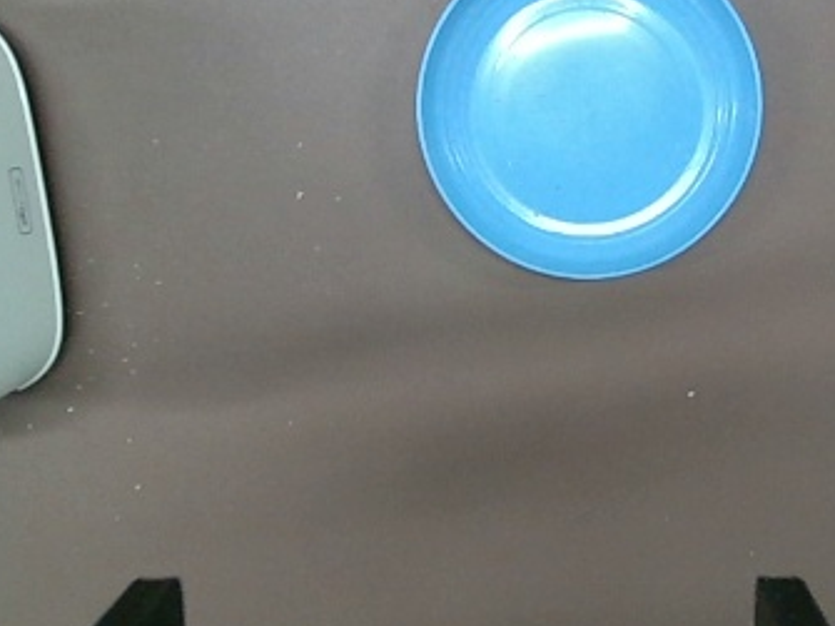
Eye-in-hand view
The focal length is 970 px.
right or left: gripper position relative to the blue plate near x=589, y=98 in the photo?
left
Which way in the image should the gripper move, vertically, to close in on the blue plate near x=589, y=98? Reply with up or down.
up
